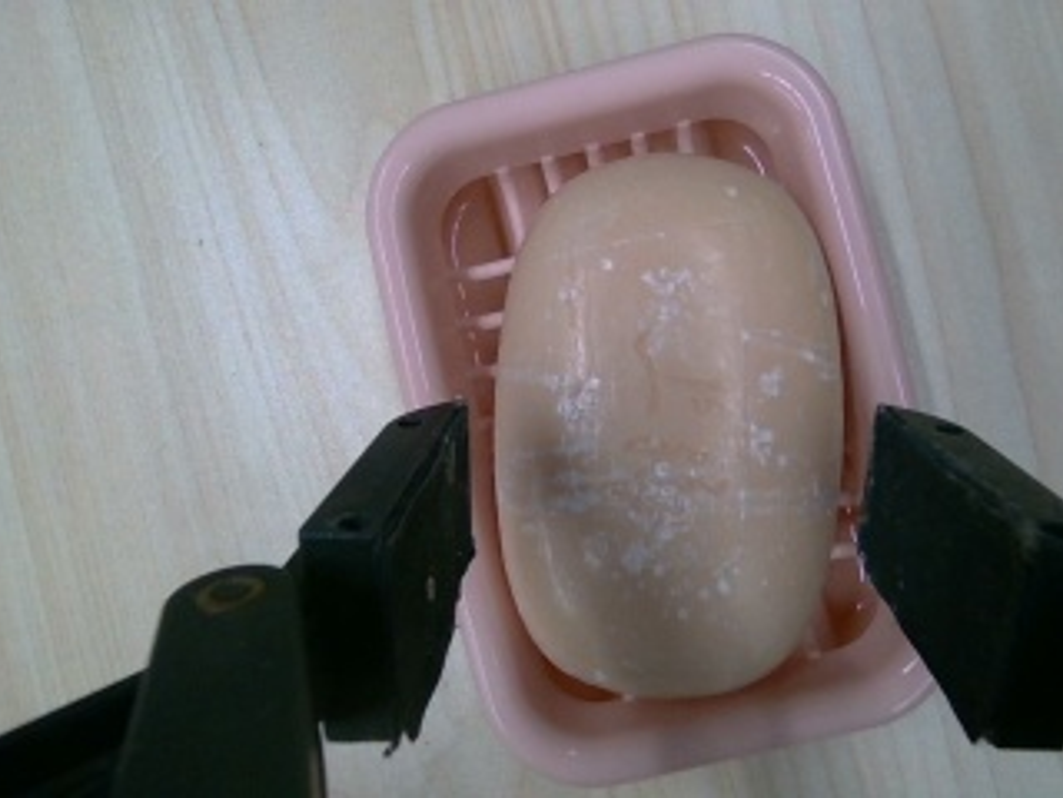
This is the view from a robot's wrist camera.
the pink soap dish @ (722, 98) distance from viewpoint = 13 cm
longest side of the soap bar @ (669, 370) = 9 cm
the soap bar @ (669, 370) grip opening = 6 cm
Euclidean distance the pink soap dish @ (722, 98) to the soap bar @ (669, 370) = 5 cm
